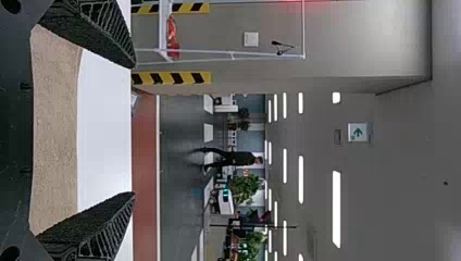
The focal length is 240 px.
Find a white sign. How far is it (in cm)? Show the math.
Pixel: (358, 128)
Endpoints: (348, 132), (369, 132)
Span in the image = 369 − 348 = 21 px
Physical span ≈ 25.4 cm
Depth = focal length × physical span / span in the image = 240 × 25.4 / 21 = 290.3 cm
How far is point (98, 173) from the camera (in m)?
0.462
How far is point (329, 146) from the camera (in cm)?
429.7
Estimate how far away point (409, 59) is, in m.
1.981
